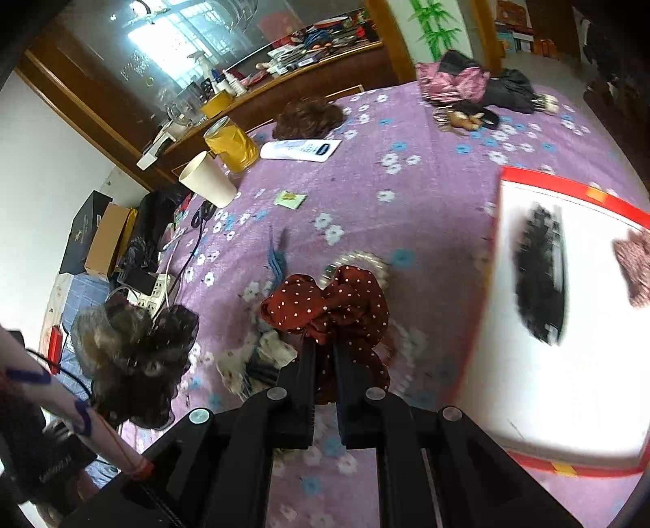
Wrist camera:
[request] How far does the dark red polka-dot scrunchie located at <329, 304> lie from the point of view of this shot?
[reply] 0.128 m.
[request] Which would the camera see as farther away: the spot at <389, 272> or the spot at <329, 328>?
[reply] The spot at <389, 272>.
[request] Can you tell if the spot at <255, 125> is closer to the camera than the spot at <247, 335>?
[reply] No.
